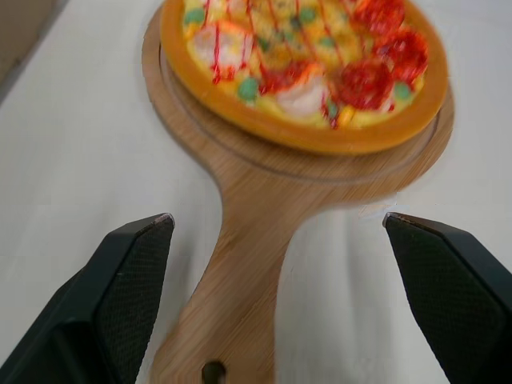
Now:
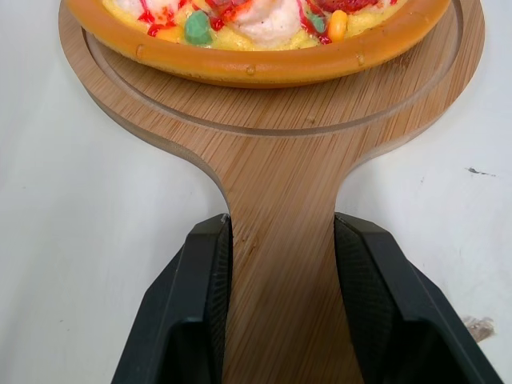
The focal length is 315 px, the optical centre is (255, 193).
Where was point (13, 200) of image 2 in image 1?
[76, 161]
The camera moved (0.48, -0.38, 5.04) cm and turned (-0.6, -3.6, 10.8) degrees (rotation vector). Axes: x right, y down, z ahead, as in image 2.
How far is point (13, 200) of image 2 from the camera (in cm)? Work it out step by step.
Match in image 1: (76, 161)
Lens distortion: small
Corrected for the turn = (76, 161) rotated by (0.6, 3.6, -10.8) degrees = (98, 190)
Disparity in x = 98 - 13 = 85 px
Pixels from centre = 98 - 255 = -157 px
Depth = (focal length × move right - pixels from centre × move ahead) / disparity = (315 × 0.48 - (-157) × 5.04) / 85 = (151.2 - (-791.28)) / 85 = 942.48 / 85 = 11.1 cm
